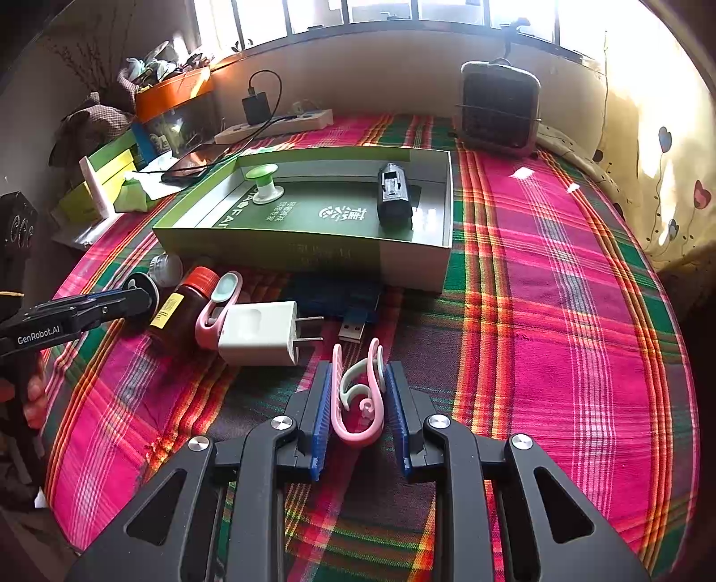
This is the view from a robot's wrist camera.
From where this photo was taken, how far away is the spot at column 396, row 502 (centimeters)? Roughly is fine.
9
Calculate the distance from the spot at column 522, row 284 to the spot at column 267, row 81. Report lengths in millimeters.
678
